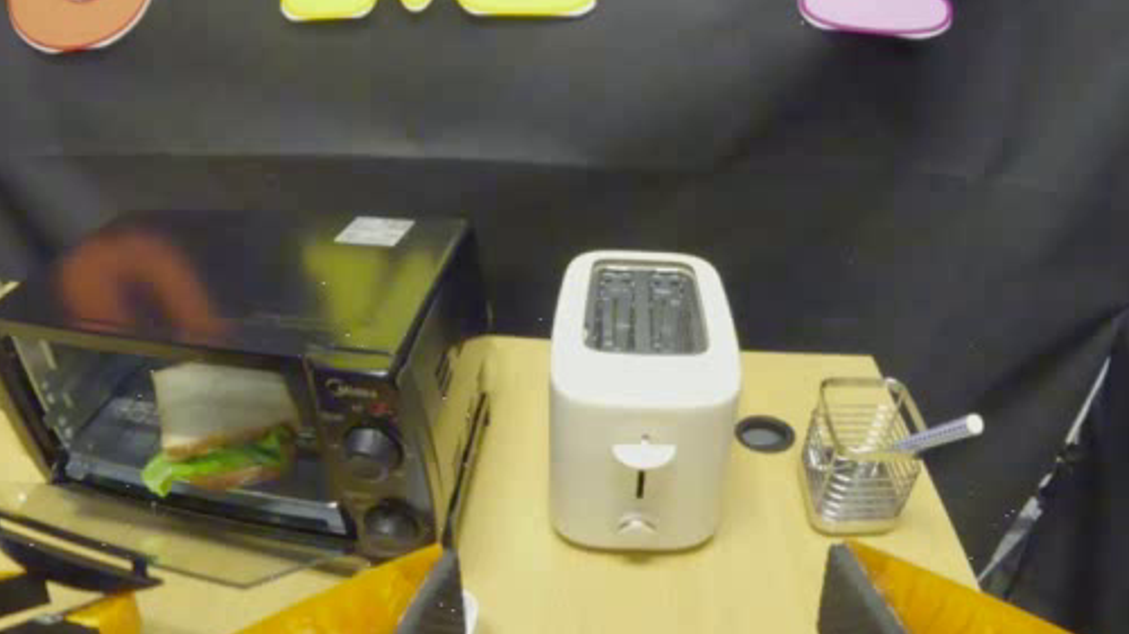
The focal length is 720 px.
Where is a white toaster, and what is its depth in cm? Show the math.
Location: (640, 391)
Edge pixels: (549, 400), (734, 400)
Apparent span = 734 − 549 = 185 px
Real span ≈ 10.5 cm
Depth = focal length × real span ÷ apparent span = 720 × 10.5 ÷ 185 = 40.9 cm
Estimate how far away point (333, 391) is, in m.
0.35
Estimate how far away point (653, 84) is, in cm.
71.0
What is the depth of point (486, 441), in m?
0.56
